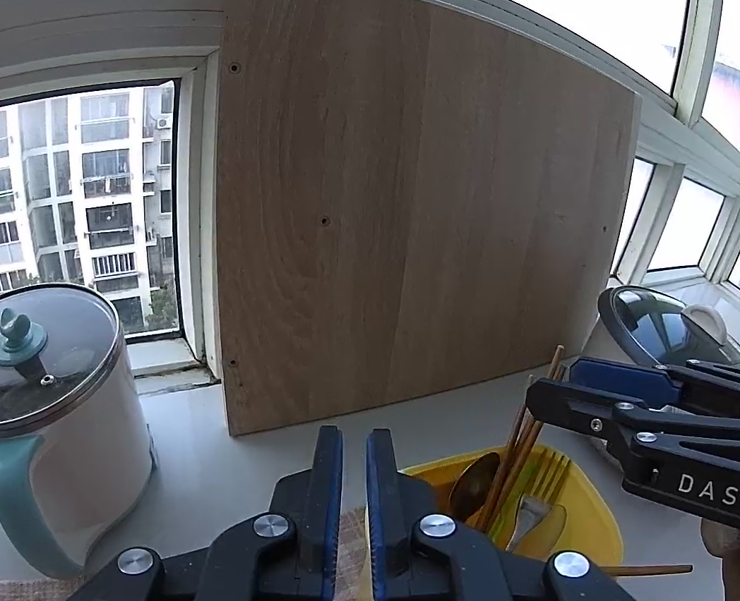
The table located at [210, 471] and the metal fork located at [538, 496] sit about 0.276 metres from each other.
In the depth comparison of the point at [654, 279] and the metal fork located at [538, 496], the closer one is the metal fork located at [538, 496].
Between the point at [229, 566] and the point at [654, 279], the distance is 1.240 metres.
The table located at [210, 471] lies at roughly 0.351 metres from the camera.
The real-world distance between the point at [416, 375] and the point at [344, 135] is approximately 0.267 metres.
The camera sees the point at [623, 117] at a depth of 0.480 metres.
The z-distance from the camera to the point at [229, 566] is 0.062 metres.
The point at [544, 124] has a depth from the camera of 0.418 metres.
